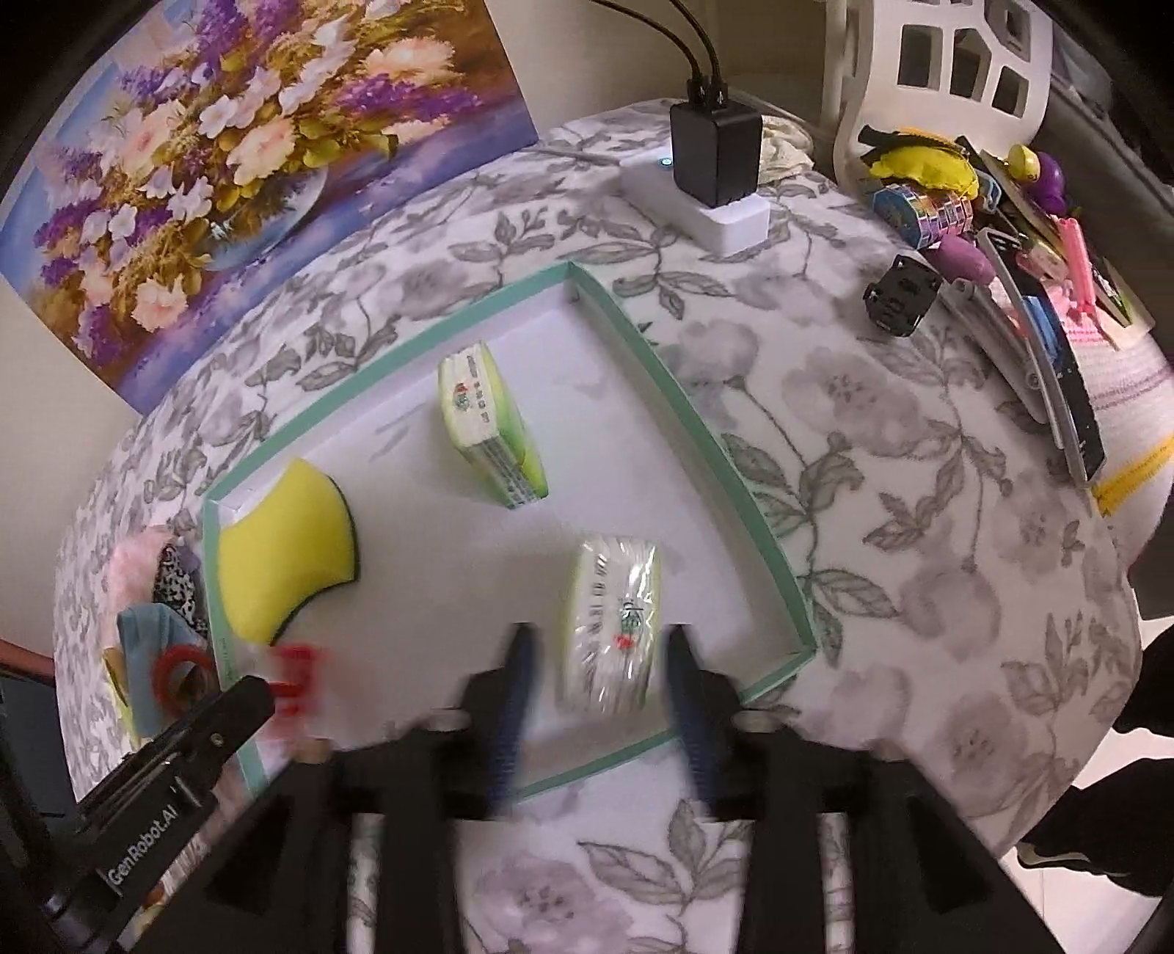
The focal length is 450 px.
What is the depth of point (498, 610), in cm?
19.7
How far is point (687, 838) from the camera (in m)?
0.153
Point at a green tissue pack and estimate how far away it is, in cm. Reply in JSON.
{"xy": [613, 630], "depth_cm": 12.4}
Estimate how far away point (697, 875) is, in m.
0.146
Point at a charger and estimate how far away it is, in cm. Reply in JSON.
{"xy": [715, 169], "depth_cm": 19.3}
